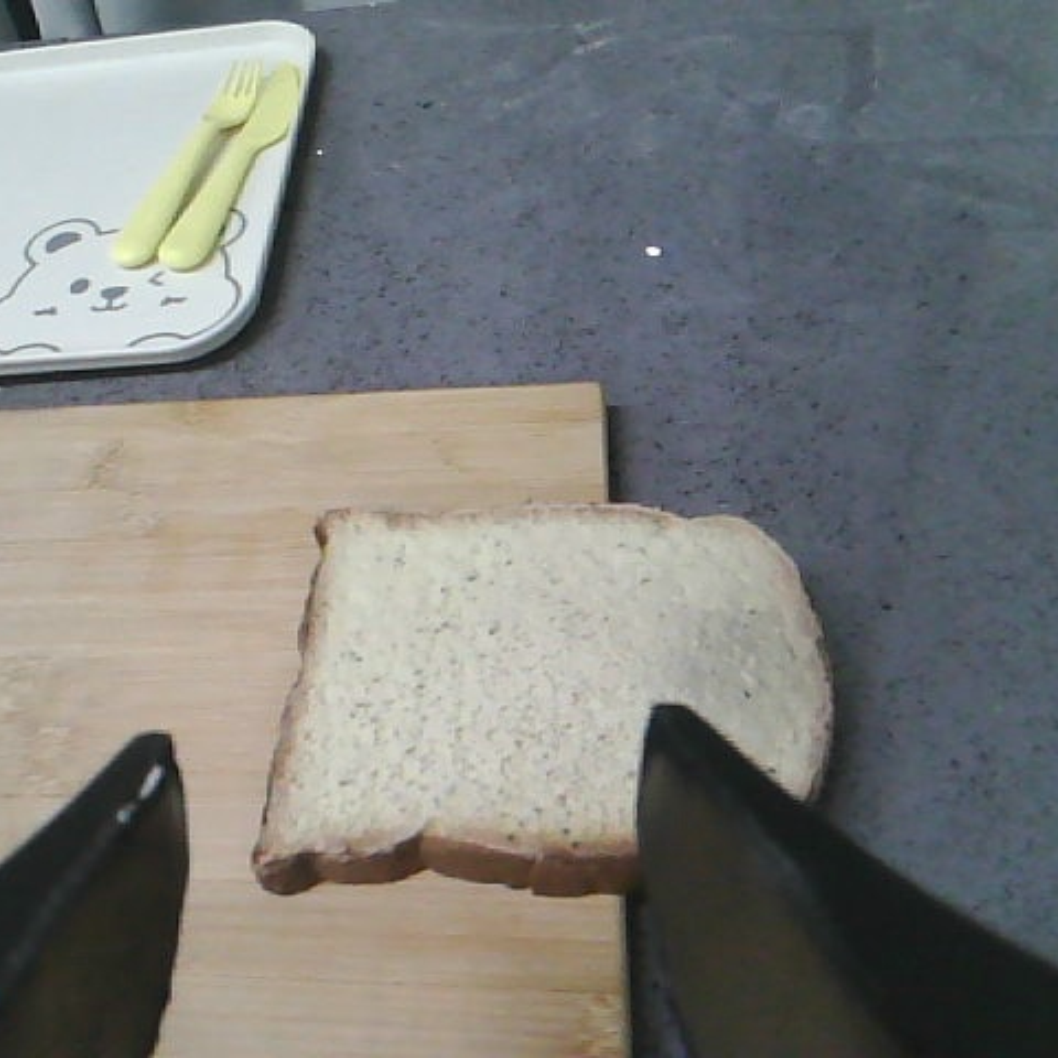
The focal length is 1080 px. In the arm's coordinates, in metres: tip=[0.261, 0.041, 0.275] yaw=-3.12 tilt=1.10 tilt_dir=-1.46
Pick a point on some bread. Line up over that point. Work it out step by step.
Bread: at (549, 691)
Going straight down, the gripper lands: below the picture
Gap right in the picture ~ 0.010 m
Gap up in the picture ~ 0.097 m
Picture right, in the arm's axes = (cos(yaw), sin(yaw)) = (cos(-3.12), sin(-3.12)) = (-1.000, -0.022)
Picture up, in the arm's axes = (-sin(yaw), cos(yaw)) = (0.022, -1.000)
Move = gap right * picture right + gap up * picture up = 0.010 * (-1.000, -0.022) + 0.097 * (0.022, -1.000) = (-0.008, -0.097) m
Goal = tip + move = (0.261, 0.041) + (-0.008, -0.097) = (0.253, -0.056) m
Length of the move = sqrt((-0.008)**2 + (-0.097)**2) = 0.097 m
Lined up before the move (within 0.02 m)? 0.097 >= 0.02, so no
